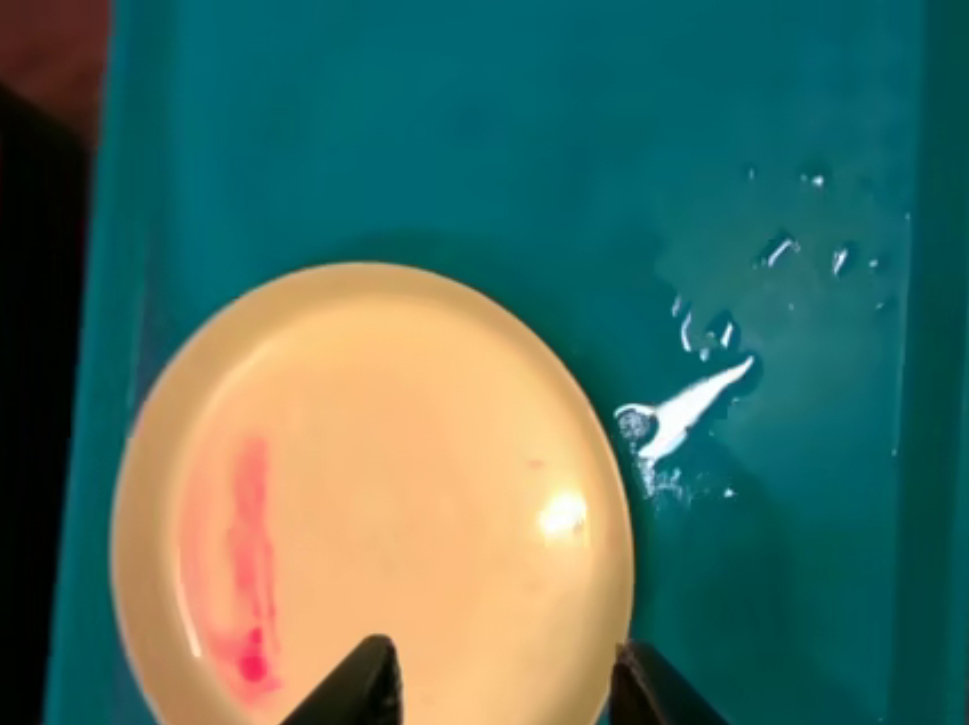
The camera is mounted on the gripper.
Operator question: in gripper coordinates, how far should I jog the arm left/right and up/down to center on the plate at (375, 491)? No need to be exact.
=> 0.04 metres left, 0.06 metres down
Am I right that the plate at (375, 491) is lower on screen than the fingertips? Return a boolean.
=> false
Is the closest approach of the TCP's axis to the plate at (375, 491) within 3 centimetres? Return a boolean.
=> false
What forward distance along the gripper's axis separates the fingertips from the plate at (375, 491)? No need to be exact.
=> 0.15 metres
